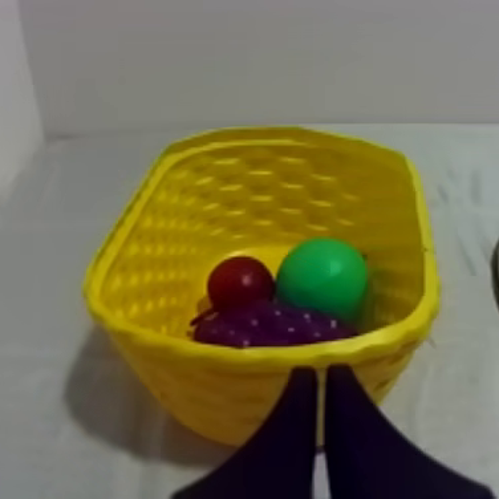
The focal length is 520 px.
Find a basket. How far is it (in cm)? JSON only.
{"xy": [251, 189], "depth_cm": 39.5}
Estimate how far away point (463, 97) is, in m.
0.638
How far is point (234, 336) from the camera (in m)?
0.277
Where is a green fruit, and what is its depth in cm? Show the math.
Pixel: (323, 271)
Edge pixels: (282, 263), (367, 288)
Span in the image = √((367 − 282)² + (288 − 263)²) = 89 px
Physical span ≈ 5.8 cm
Depth = focal length × physical span / span in the image = 520 × 5.8 / 89 = 33.9 cm
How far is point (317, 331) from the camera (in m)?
0.286
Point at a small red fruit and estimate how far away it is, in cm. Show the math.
Pixel: (242, 282)
Edge pixels: (207, 288), (269, 274)
Span in the image = √((269 − 207)² + (288 − 274)²) = 64 px
Physical span ≈ 4.2 cm
Depth = focal length × physical span / span in the image = 520 × 4.2 / 64 = 34.1 cm
